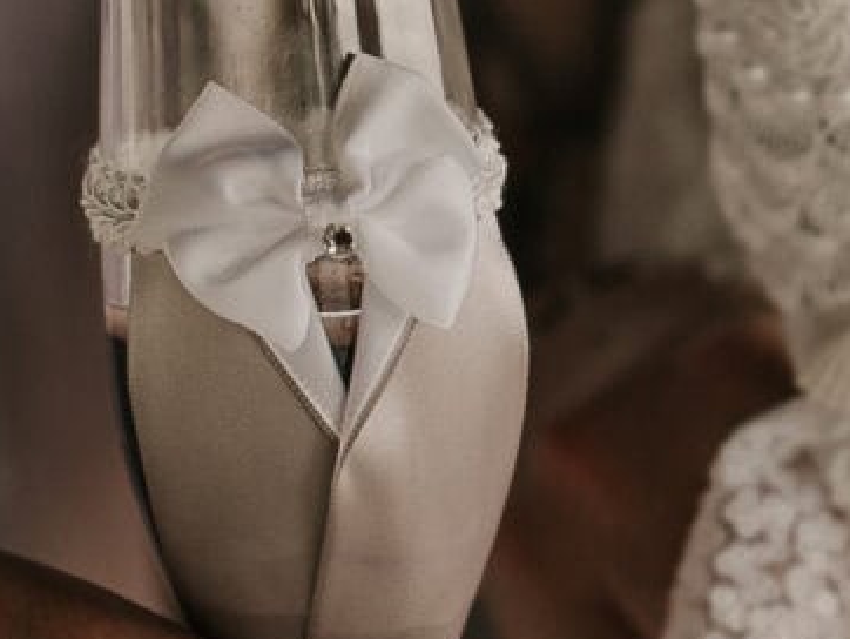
please estimate depth for the satin fabric wrap
0.579 m
Could you figure out which of point [766, 508] and the white satin bow at [287, 222] is farther away?
Point [766, 508]
Does the gap between the lens and point [642, 229] exceed 0.68 m?
Yes
What's the z-distance of point [395, 402] from the camera?
0.576 m
